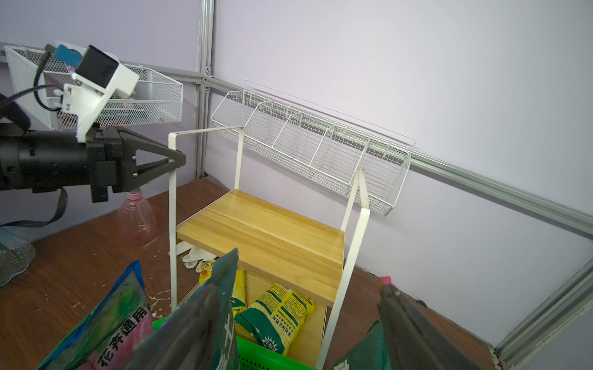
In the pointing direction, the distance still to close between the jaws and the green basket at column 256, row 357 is four inches.
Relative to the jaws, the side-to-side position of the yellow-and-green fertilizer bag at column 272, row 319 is two inches to the left.
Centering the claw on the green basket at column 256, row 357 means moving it three inches to the left and eleven inches down.
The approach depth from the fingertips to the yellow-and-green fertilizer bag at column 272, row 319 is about seven inches.
